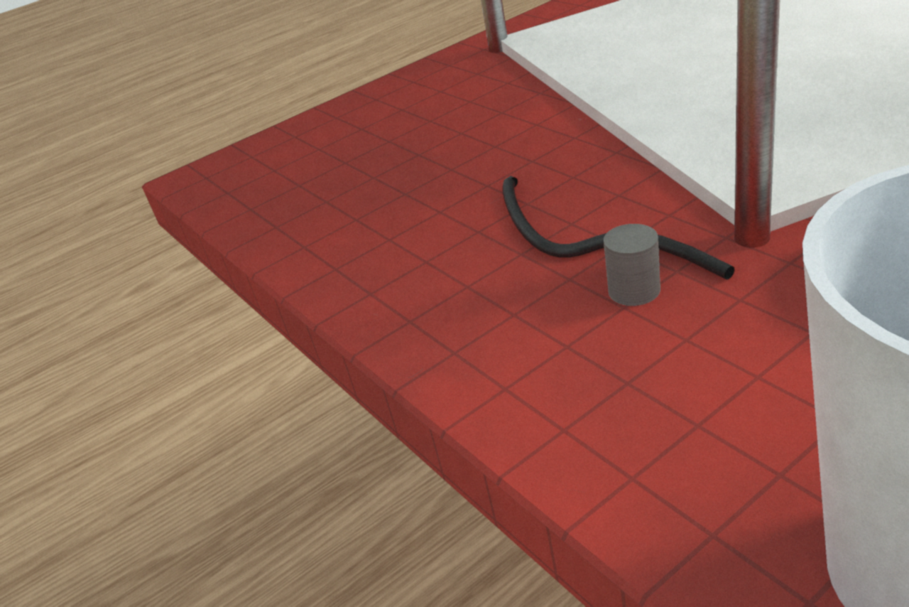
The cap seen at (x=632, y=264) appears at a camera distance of 306 mm.
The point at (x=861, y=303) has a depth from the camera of 193 mm.
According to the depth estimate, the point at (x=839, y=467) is 178 mm from the camera.
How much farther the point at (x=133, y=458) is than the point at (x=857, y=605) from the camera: 1061 mm.
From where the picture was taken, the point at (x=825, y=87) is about 415 mm away.
